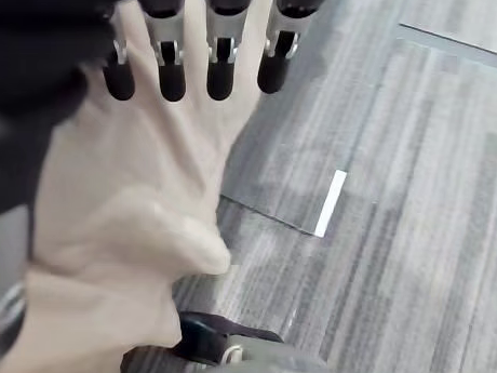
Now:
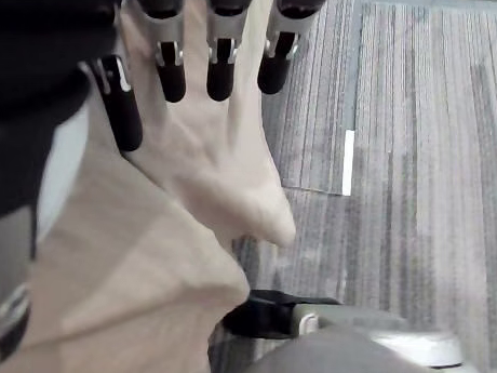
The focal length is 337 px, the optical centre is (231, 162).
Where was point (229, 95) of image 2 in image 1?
on the gripper
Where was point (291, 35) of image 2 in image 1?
on the gripper
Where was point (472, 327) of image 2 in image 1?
on the gripper
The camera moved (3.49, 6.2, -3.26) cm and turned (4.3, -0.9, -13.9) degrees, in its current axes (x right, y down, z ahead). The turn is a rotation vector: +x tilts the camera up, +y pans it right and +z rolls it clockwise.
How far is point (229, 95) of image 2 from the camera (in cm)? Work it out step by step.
Same point in image 1: it moves with the camera, so can't triangulate
Depth by eye ≈ 18.3 cm
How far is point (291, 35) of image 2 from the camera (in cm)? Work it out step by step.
Same point in image 1: it moves with the camera, so can't triangulate
Depth by eye ≈ 15.4 cm
